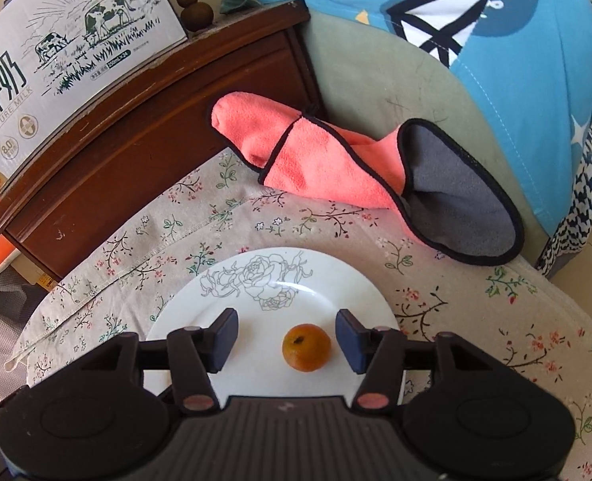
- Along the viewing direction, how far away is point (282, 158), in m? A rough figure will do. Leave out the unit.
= 0.32
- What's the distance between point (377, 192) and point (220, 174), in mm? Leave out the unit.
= 191
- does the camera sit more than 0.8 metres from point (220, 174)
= No
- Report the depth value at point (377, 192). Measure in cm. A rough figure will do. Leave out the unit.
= 24
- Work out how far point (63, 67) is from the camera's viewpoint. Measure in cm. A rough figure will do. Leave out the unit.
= 23
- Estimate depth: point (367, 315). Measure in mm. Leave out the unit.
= 198
